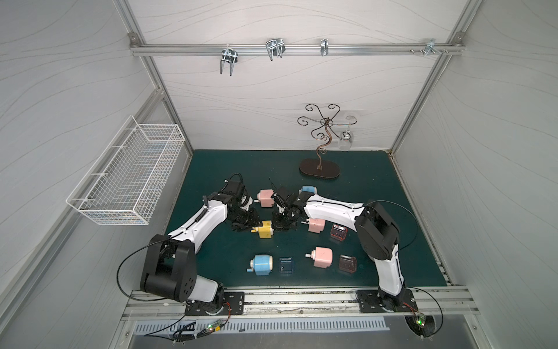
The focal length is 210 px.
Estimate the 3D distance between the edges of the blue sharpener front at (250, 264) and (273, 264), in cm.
8.4
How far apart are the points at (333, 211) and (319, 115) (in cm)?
50.4
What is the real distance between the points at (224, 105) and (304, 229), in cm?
70.1
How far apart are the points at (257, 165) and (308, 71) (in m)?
0.532
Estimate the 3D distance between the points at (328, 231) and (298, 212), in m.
0.294
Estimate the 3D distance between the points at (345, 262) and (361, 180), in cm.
45.0
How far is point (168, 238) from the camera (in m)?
0.454
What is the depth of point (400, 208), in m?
0.502
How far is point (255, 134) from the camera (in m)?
1.165
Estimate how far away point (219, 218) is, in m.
0.588
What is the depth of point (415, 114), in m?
1.051
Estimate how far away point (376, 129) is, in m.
1.163
